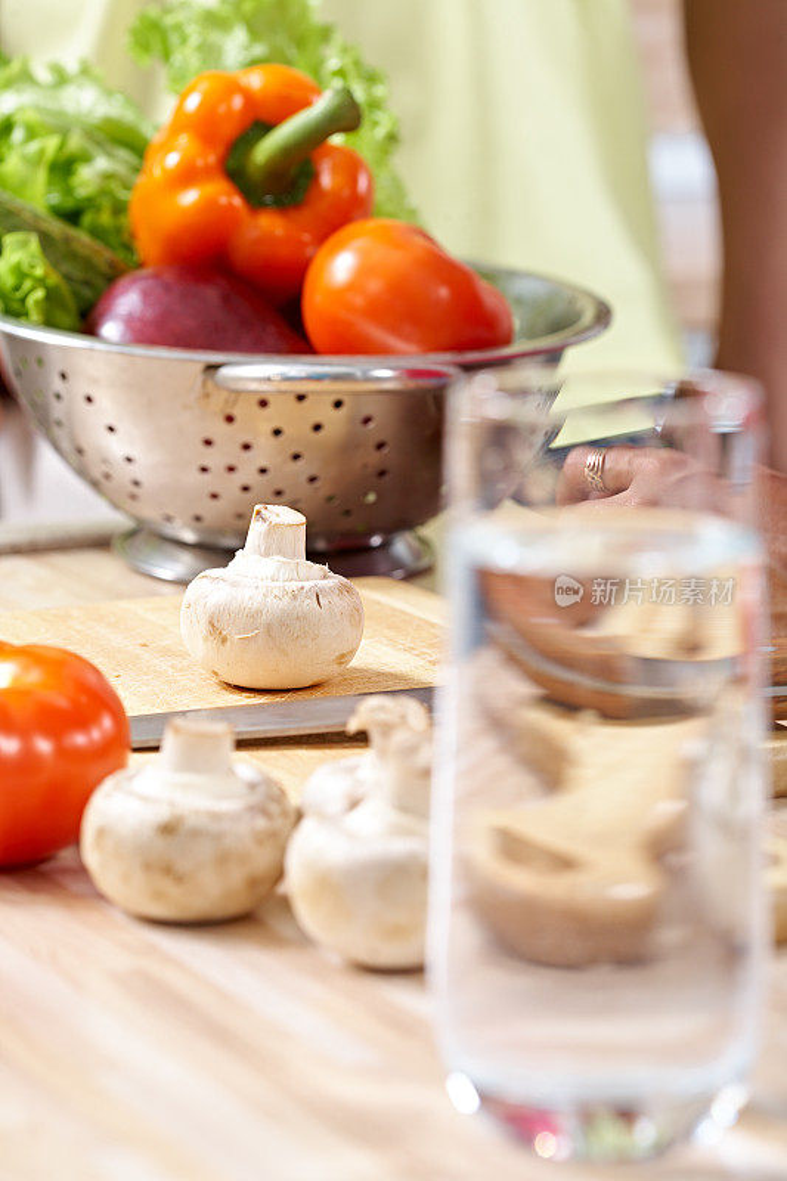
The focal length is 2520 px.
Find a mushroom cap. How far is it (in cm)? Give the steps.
Location: (186, 843)
Opposite edges: (80, 846), (285, 842)
Size in pixels = √((285 − 80)² + (846 − 842)²) = 205 px
True size ≈ 4.6 cm
Depth = focal length × true size / size in pixels = 2520 × 4.6 / 205 = 56.5 cm
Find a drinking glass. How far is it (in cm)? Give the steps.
Location: (601, 761)
Opposite edges: (595, 1156), (607, 377)
Size in pixels = √((607 − 595)² + (1156 − 377)²) = 779 px
True size ≈ 14.7 cm
Depth = focal length × true size / size in pixels = 2520 × 14.7 / 779 = 47.6 cm
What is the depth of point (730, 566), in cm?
47.1
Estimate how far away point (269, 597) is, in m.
0.721
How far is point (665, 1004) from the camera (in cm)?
46.1
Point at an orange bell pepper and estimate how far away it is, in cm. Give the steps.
Location: (251, 177)
Opposite edges: (136, 245), (358, 112)
Size in pixels = √((358 − 136)² + (245 − 112)²) = 259 px
True size ≈ 9.7 cm
Depth = focal length × true size / size in pixels = 2520 × 9.7 / 259 = 94.4 cm
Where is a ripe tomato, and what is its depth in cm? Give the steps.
Location: (397, 295)
Opposite edges: (306, 278), (511, 316)
Size in pixels = √((511 − 306)² + (316 − 278)²) = 208 px
True size ≈ 7.3 cm
Depth = focal length × true size / size in pixels = 2520 × 7.3 / 208 = 88.4 cm
